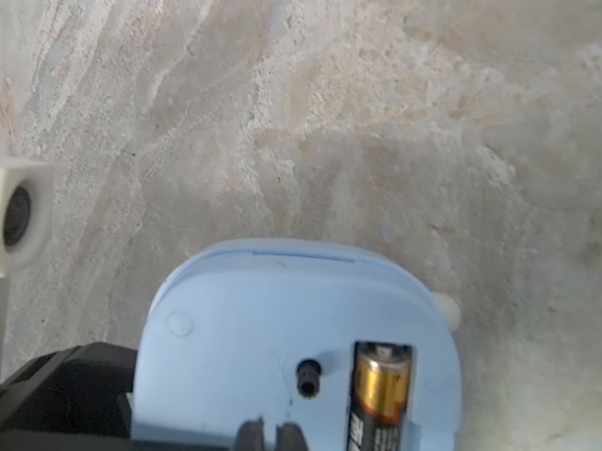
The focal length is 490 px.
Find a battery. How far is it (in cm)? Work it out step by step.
Location: (382, 362)
Edge pixels: (346, 443), (399, 449)
Size in the image = √((399 − 346)² + (449 − 443)²) = 53 px
Actual size ≈ 1.3 cm
Distance from the camera = focal length × actual size ÷ size in the image = 490 × 1.3 ÷ 53 = 12.0 cm
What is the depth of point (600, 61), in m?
0.147
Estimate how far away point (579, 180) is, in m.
0.148
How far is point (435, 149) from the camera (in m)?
0.173
